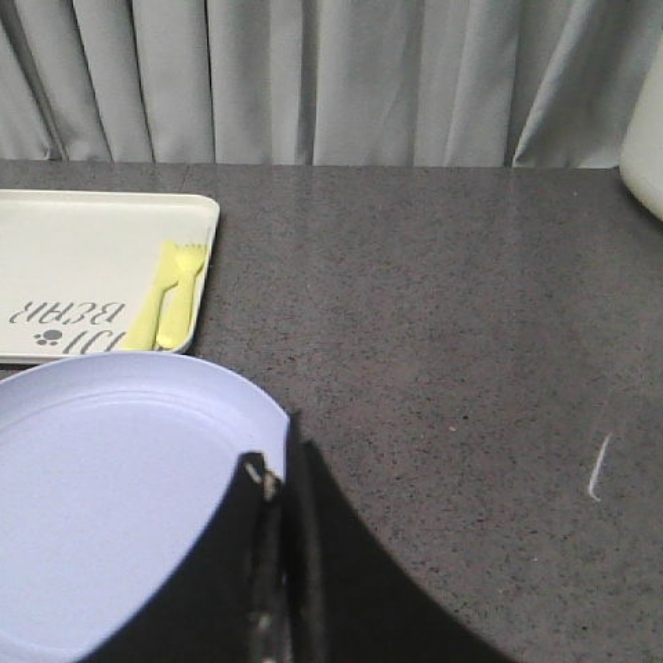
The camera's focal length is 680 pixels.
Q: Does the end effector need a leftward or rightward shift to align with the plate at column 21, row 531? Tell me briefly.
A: Left, I think.
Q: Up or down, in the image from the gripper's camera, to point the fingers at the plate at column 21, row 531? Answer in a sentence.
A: The gripper should go down.
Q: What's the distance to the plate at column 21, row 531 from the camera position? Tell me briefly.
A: About 36.9cm from the camera.
